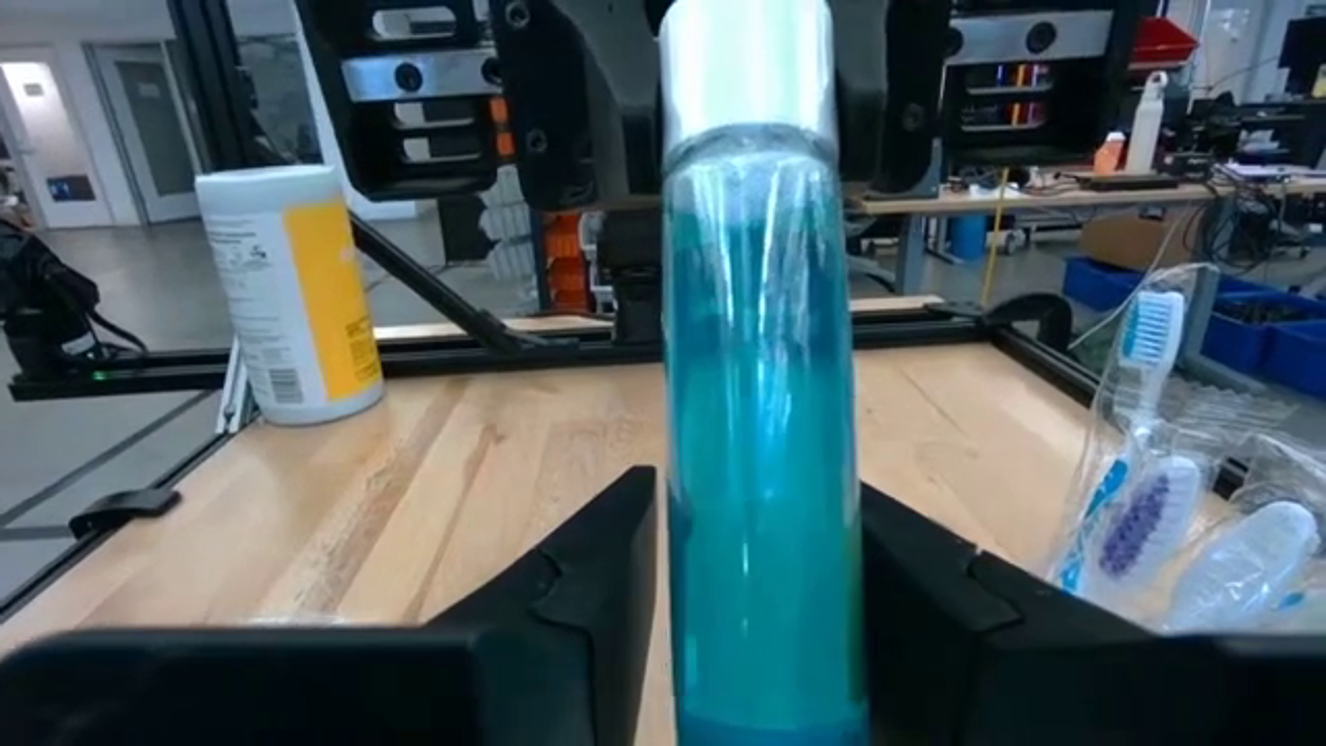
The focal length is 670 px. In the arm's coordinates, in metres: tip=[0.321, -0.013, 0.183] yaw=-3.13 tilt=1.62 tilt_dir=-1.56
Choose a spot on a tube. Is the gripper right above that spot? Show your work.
Tube: pixel (761, 394)
Going straight down, the gripper lands at: (730, 490)
Offset right in the image ≈ 0.002 m
Offset up in the image ≈ -0.026 m (measured in the arm's xy plane; from this camera angle, the point appears above the landing spot)
Image right, in the arm's axes = (cos(yaw), sin(yaw)) = (cos(-3.13), sin(-3.13)) = (-1.000, -0.012)
Image up, in the arm's axes = (-sin(yaw), cos(yaw)) = (0.012, -1.000)
Move = offset right × image right + offset up × image up = 0.002 × (-1.000, -0.012) + (-0.026) × (0.012, -1.000) = (-0.002, 0.026) m
New position = tip + move = (0.321, -0.013) + (-0.002, 0.026) = (0.319, 0.013) m
Distance to move = √((-0.002)² + 0.026²) = 0.026 m
Lined up (within 0.02 m)? 0.026 ≥ 0.02, so no
